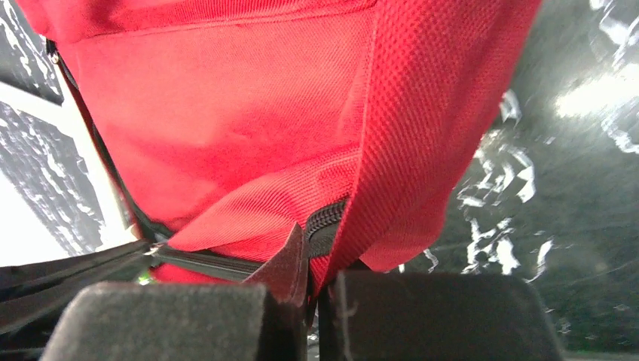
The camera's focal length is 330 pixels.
Input: From where the camera stands, is the spot at [491, 182] or the spot at [337, 46] closer?
Output: the spot at [337, 46]
Input: Along the viewing direction, how far away is the spot at [108, 202]?
Output: roughly 44.1 cm
Input: At what distance from the camera does the spot at [39, 137] appear?
Output: roughly 51.5 cm
Input: Between the spot at [150, 170] and the spot at [34, 287], what's the distance?
Output: roughly 10.4 cm
Input: From where this photo was taken, how far away is the spot at [216, 268]?
Output: roughly 20.2 cm
Input: Say the depth of the spot at [34, 287].
Output: roughly 21.0 cm
Input: For this image, determine the depth of the spot at [150, 170].
Output: roughly 25.1 cm
Input: How far is the spot at [337, 46] located from the spot at [491, 182]?
Output: roughly 13.2 cm
